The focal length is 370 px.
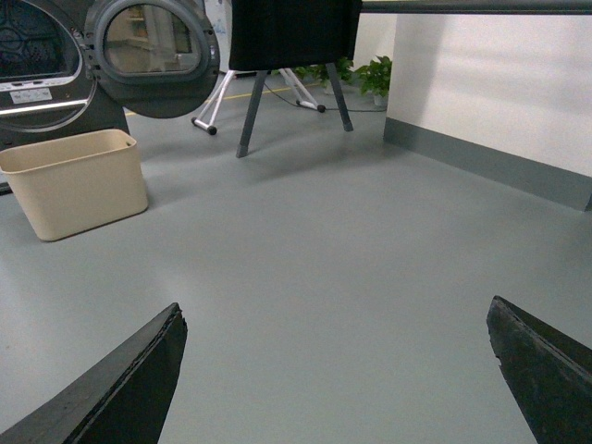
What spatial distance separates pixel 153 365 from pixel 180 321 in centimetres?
1.9

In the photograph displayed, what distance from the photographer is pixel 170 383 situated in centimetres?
9.1

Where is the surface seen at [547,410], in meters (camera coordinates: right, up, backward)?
(0.054, -0.040, -0.079)

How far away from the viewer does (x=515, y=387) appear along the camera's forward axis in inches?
3.45

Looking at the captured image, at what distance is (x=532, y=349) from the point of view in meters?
0.08

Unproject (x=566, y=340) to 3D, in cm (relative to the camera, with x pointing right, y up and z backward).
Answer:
(5.9, -2.5, -7.9)

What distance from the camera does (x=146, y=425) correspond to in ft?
0.26

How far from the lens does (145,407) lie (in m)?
0.08

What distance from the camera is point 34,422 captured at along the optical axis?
62 mm

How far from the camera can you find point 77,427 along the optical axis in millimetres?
60

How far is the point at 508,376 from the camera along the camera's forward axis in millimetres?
90

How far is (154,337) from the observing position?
0.08 m

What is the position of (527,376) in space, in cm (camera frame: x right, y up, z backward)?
(5.3, -3.4, -8.4)
